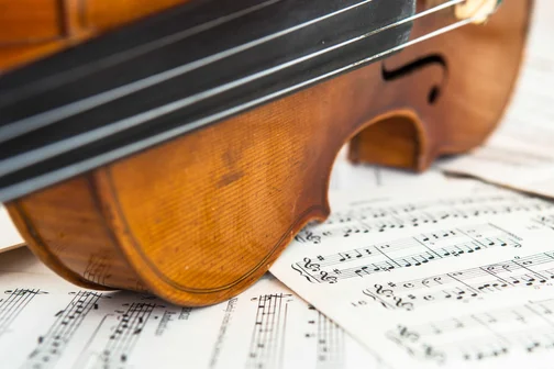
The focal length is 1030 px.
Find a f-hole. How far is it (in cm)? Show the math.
Pixel: (416, 68)
Edge pixels: (381, 69), (445, 75)
Size in pixels = sqrt((445 - 381)^2 + (75 - 69)^2) = 64 px
Physical size ≈ 3.0 cm
Depth = focal length * physical size / size in pixels = 1030 * 3.0 / 64 = 48.3 cm
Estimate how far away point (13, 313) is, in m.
0.40
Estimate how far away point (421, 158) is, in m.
0.52
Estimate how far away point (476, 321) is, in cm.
38.0
